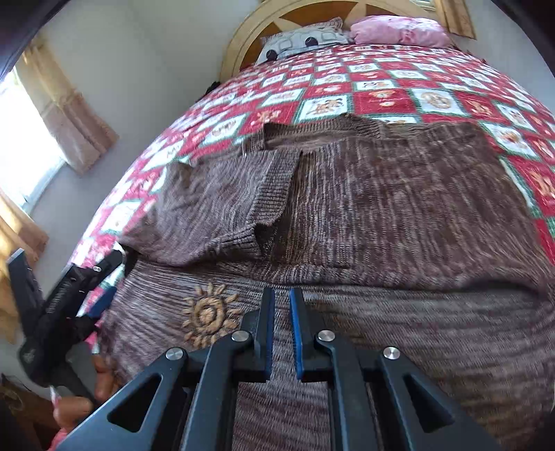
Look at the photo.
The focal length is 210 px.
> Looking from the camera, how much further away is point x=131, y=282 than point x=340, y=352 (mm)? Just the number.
142
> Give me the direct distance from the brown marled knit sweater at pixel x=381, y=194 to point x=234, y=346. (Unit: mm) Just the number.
137
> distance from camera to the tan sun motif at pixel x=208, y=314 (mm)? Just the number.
145
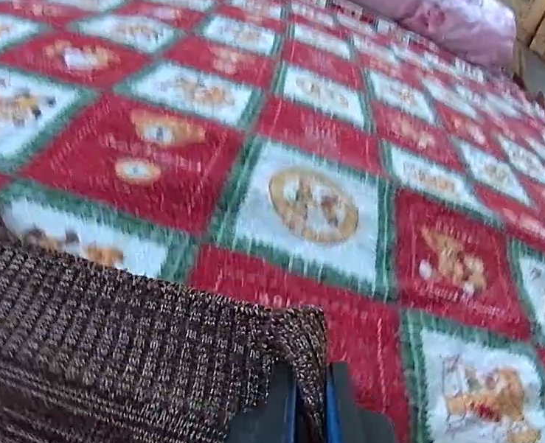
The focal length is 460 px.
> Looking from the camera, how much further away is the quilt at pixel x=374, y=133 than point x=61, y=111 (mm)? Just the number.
131
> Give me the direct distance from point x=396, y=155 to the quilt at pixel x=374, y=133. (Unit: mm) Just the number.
30
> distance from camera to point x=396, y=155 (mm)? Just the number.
344
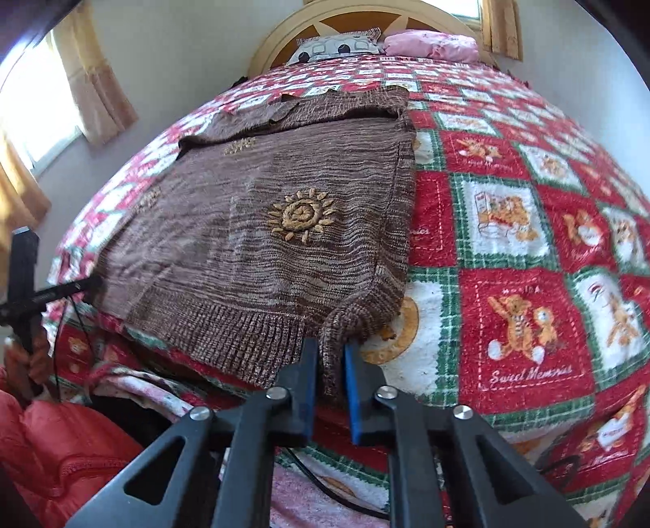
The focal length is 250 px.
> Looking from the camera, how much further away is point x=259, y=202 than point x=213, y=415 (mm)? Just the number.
152
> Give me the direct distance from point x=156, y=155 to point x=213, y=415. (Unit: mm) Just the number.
708
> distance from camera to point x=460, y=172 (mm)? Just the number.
192
